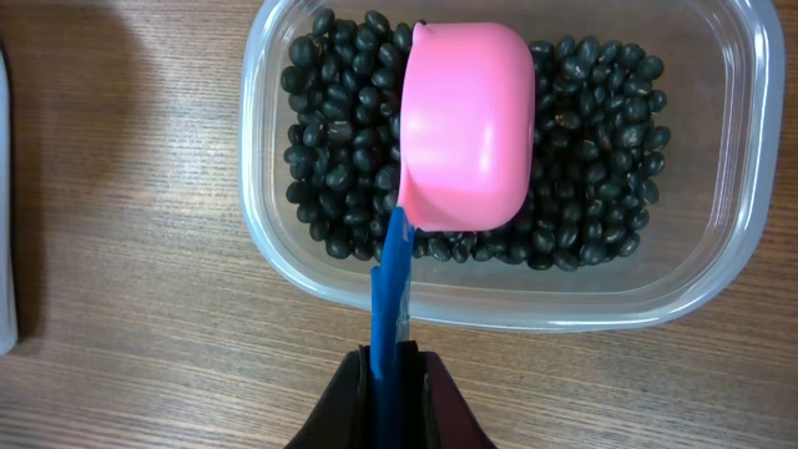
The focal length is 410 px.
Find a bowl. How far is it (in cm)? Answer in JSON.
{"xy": [680, 243], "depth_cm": 18.5}
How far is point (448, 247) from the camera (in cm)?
16.8
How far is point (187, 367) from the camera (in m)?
0.224
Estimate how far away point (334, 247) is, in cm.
15.3
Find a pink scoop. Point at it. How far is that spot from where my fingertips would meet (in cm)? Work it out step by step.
Where the fingertips would meet: at (394, 372), depth ≈ 9.5 cm
Pink scoop: at (469, 75), depth ≈ 12.4 cm
Forward = object depth − fingertip depth = 12.4 − 9.5 = 2.9 cm
Right of the fingertips ≈ 2.3 cm
Down from the fingertips ≈ -8.0 cm
Total distance = √(forward² + right² + down²) = √(2.9² + 2.3² + (-8.0)²) = 8.8 cm
